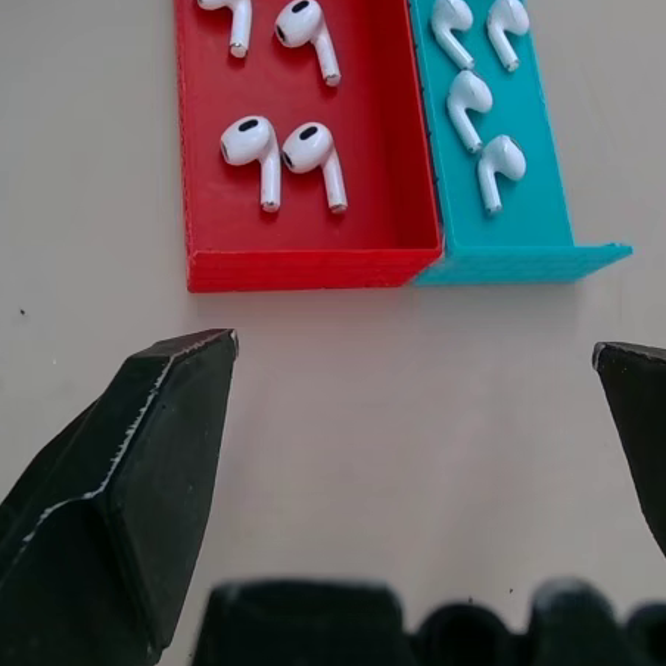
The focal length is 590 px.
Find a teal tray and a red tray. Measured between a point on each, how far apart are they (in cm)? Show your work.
Teal tray: pixel (535, 221), depth ≈ 22.3 cm
Red tray: pixel (348, 254), depth ≈ 16.5 cm
Offset across the image ≈ 7.1 cm
Depth offset = 22.3 − 16.5 = 5.8 cm
Straight-line distance = √(offset across the image² + depth offset²) = √(7.1² + 5.8²) = 9.2 cm
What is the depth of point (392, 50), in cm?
20.3
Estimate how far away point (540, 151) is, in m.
0.231
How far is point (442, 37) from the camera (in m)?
0.227
